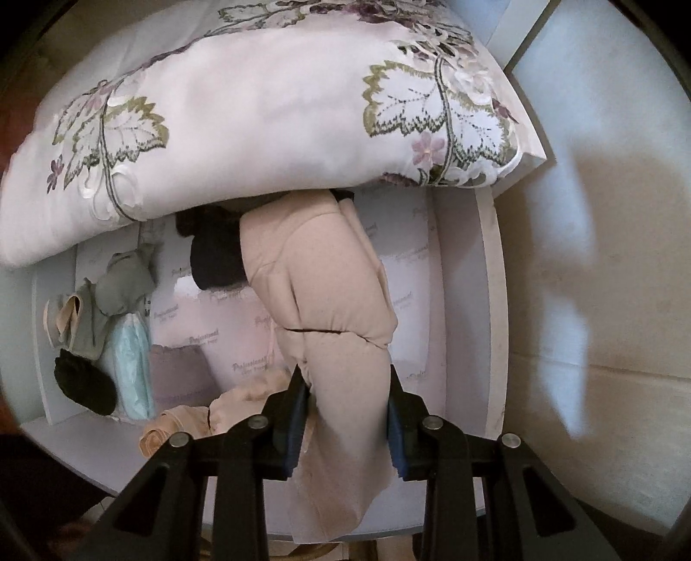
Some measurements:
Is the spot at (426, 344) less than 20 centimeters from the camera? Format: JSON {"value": false}
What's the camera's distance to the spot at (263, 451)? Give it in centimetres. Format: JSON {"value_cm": 6.7}
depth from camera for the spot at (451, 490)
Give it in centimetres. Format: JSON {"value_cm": 4.7}
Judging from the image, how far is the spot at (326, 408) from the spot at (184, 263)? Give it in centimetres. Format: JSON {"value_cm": 21.9}
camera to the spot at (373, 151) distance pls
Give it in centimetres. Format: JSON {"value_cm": 11.1}
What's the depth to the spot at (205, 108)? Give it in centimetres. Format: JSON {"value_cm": 9.3}
